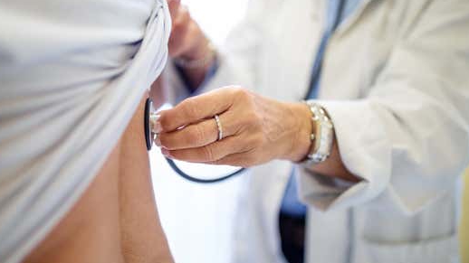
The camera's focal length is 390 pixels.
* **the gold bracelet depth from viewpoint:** 467 mm.
